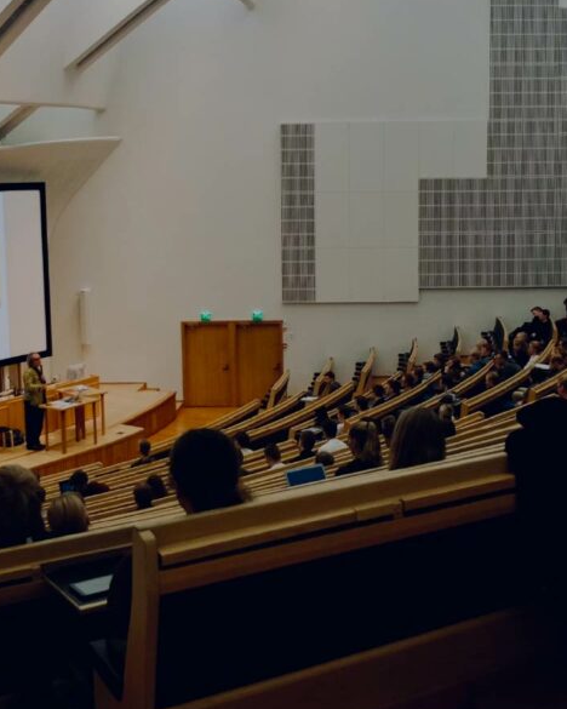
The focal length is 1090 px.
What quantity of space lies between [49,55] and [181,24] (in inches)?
78.1

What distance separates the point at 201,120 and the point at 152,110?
0.62 m

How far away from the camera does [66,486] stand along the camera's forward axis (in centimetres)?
683

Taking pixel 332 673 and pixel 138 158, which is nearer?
pixel 332 673

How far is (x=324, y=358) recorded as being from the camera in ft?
44.3

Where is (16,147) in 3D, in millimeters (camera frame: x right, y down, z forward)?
(-3071, -2382, 12530)

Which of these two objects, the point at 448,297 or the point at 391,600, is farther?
the point at 448,297

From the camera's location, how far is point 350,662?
94.6 inches

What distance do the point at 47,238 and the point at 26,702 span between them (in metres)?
10.9

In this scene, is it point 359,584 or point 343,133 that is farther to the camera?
point 343,133

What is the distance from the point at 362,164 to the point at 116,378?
4.06 meters

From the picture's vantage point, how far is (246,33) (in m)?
13.0

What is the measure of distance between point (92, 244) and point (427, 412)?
10.8 meters

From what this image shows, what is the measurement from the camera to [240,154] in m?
13.3

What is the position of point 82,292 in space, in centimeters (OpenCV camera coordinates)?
(-249, -77, 1359)

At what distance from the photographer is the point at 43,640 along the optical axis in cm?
283

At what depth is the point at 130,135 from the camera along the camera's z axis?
43.6 ft

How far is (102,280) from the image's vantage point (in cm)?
1363

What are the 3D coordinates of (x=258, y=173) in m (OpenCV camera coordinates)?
(-0.30, -2.21, 13.30)

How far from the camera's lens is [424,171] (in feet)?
43.5

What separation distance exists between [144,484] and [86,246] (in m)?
8.38
